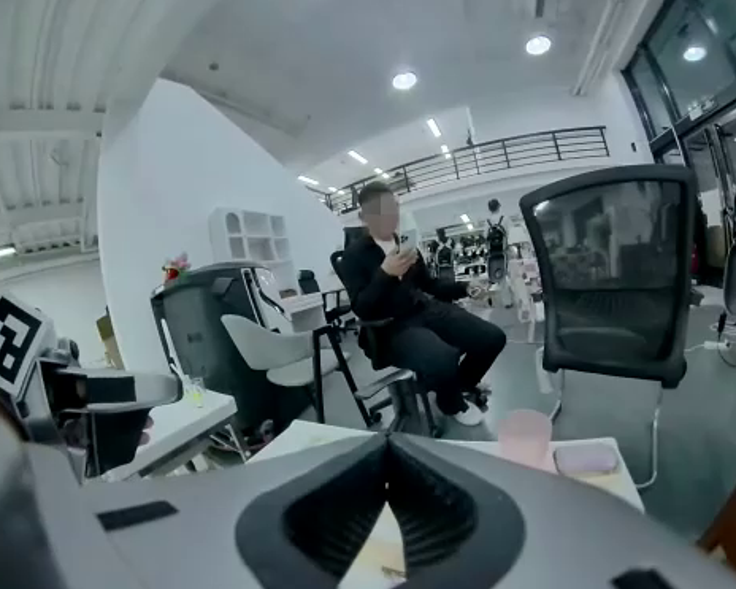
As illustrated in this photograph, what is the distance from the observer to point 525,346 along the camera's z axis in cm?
174.9

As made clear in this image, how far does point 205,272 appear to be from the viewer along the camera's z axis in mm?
1171

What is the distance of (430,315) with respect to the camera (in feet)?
3.64

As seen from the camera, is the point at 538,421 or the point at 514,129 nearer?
the point at 538,421

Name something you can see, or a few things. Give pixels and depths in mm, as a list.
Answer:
- cup (524, 435): 255 mm

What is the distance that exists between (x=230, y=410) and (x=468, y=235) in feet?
20.20

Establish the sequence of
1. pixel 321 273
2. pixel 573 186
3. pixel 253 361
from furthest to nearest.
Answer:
pixel 321 273, pixel 253 361, pixel 573 186

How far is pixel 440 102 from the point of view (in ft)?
16.25

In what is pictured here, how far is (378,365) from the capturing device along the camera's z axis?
44.75 inches

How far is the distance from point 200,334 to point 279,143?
699.7 centimetres

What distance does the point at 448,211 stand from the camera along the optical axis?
226.88 inches

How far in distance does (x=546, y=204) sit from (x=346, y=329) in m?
3.35

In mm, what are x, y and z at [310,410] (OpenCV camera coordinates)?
(-414, 796, 1533)

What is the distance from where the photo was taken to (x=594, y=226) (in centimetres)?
47.8

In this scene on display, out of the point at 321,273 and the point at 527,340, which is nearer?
the point at 527,340

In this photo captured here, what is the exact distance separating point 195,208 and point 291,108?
16.097ft

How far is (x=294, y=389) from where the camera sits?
149.7cm

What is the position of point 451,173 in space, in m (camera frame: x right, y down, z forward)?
(2.001, -3.028, 5.442)
